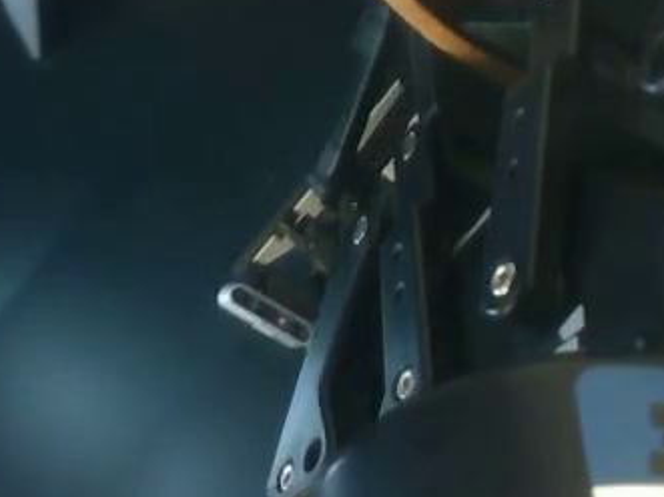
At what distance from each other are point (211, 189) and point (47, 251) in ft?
1.794

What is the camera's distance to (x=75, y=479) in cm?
218.0

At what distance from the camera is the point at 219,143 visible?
2.343 m

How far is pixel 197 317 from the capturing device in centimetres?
214.6

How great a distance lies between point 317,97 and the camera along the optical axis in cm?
216.0

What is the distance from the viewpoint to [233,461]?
1.909 meters

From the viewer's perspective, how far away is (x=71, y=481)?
2181mm

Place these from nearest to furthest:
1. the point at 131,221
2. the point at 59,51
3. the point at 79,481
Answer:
the point at 79,481 < the point at 131,221 < the point at 59,51

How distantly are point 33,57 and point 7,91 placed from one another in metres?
0.121

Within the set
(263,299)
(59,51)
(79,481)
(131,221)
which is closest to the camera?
(263,299)

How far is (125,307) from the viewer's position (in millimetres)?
2327

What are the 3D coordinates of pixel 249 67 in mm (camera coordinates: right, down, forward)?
(-162, -357, 2378)

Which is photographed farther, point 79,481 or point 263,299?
point 79,481

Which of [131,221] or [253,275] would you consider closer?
[253,275]

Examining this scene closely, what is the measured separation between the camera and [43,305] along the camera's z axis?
255.7 cm

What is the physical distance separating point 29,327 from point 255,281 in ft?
5.267

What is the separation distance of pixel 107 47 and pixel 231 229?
93.3 cm

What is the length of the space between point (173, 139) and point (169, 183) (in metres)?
0.115

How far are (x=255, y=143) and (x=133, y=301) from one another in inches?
15.12

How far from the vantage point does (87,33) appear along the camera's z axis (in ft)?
10.016

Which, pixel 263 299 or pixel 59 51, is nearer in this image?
pixel 263 299

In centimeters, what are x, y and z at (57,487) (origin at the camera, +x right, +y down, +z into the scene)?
(-48.8, 42.5, 219.9)

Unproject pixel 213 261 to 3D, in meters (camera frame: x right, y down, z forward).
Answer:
(-0.212, 0.023, 2.187)
